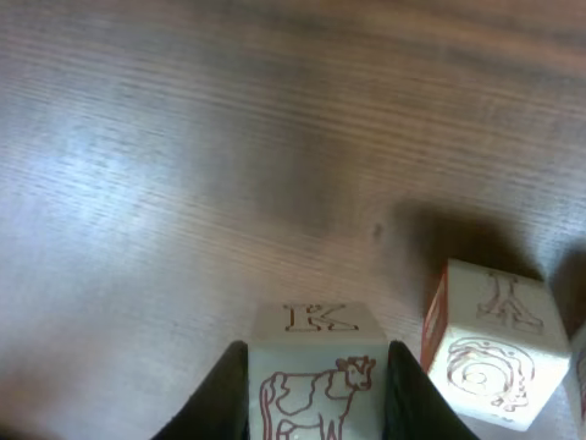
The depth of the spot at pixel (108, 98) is 15.7 centimetres.
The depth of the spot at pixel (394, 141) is 12.4 centimetres.
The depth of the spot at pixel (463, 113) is 11.3 centimetres.
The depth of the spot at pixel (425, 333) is 14.3 centimetres.
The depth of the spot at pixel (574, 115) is 10.3 centimetres.
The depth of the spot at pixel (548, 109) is 10.5 centimetres.
